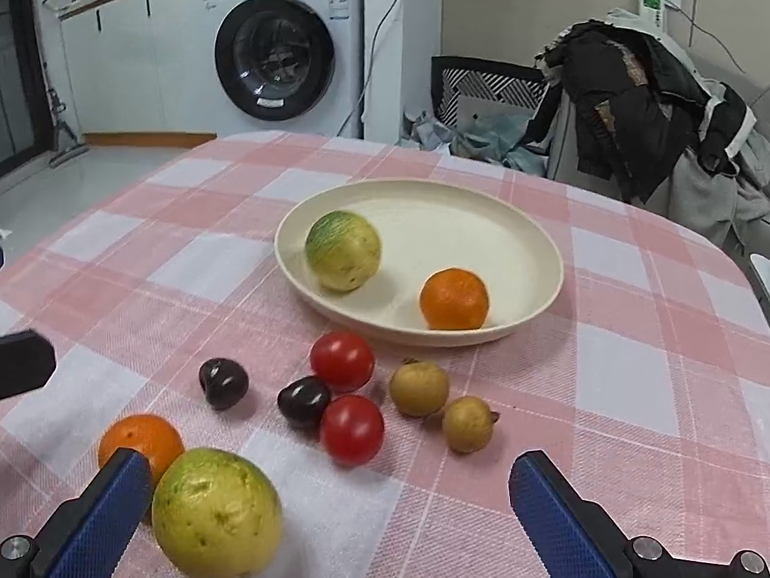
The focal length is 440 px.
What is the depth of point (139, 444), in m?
0.16
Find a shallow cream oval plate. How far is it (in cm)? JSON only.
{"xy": [453, 214], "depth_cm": 33.5}
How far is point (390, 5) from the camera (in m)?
1.01
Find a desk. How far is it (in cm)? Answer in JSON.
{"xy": [629, 384], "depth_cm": 20.9}
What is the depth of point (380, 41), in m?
1.10
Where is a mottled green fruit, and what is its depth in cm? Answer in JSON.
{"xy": [342, 250], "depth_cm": 23.9}
